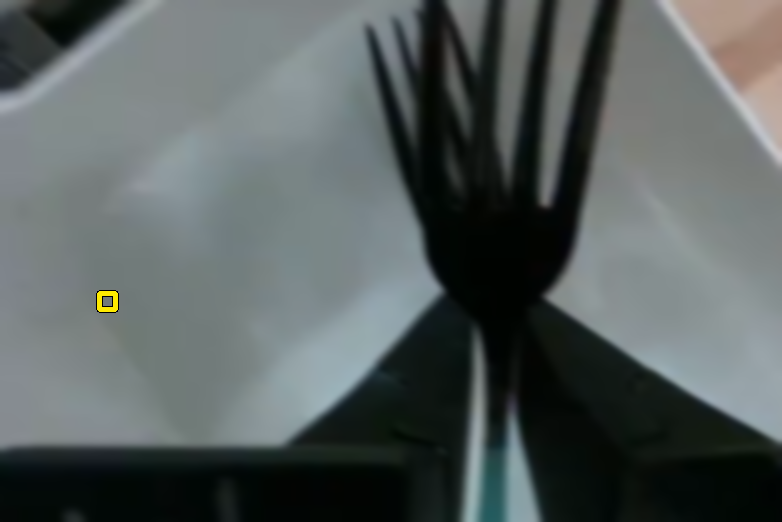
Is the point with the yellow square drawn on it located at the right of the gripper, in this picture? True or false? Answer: false
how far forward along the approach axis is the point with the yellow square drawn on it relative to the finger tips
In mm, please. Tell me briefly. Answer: Still 35 millimetres.
